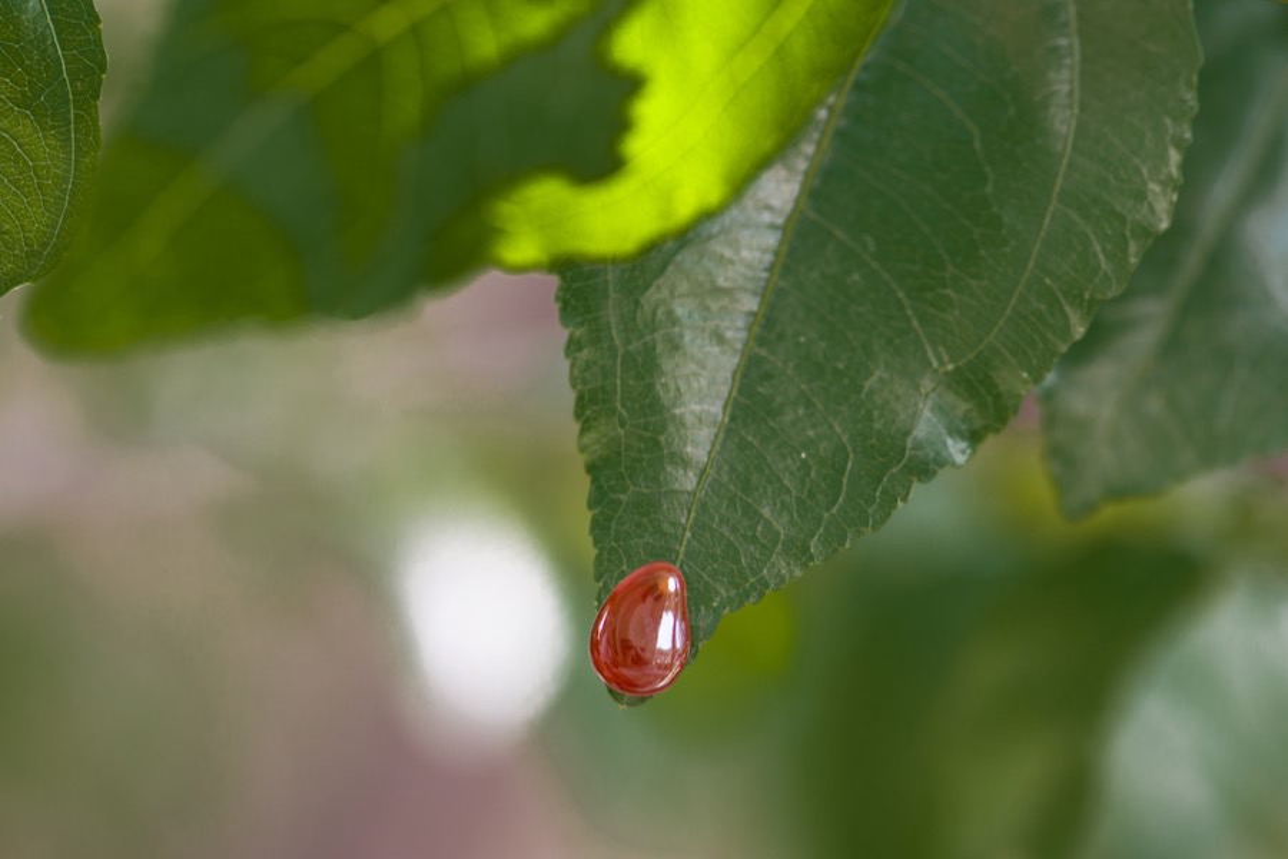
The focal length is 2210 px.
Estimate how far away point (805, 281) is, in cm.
18.6
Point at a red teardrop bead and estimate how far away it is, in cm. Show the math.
Pixel: (643, 632)
Edge pixels: (624, 693), (661, 561)
Size in the image = sqrt((661 - 624)**2 + (693 - 561)**2) = 137 px
Physical size ~ 1.1 cm
Distance from the camera = focal length * physical size / size in the image = 2210 * 1.1 / 137 = 17.7 cm
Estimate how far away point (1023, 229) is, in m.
0.187
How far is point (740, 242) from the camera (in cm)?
18.6
